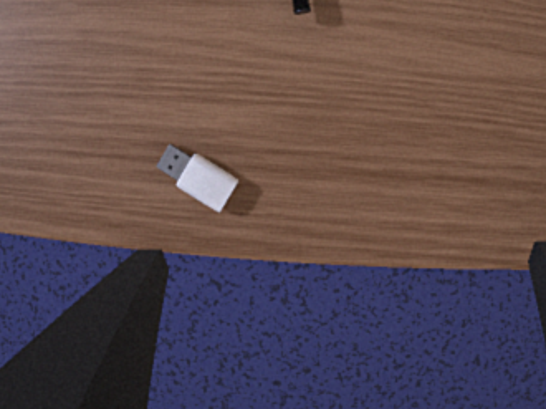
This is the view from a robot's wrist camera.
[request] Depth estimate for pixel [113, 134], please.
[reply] around 8.8 inches
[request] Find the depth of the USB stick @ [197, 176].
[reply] around 8.5 inches
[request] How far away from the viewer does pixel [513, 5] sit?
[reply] around 8.2 inches
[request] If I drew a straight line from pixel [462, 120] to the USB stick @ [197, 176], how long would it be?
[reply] around 4.9 inches
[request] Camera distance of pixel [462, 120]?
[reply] around 8.6 inches
